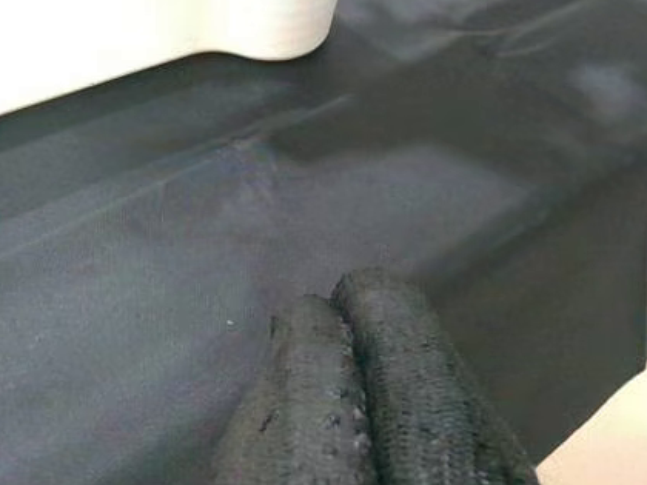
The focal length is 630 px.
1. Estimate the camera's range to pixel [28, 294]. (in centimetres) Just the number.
16.3
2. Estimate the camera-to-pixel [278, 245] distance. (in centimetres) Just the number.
18.7
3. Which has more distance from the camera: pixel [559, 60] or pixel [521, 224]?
pixel [559, 60]
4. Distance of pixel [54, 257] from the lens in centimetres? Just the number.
17.2
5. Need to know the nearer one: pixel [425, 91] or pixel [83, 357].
pixel [83, 357]
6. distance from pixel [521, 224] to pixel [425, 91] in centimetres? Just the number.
6.5
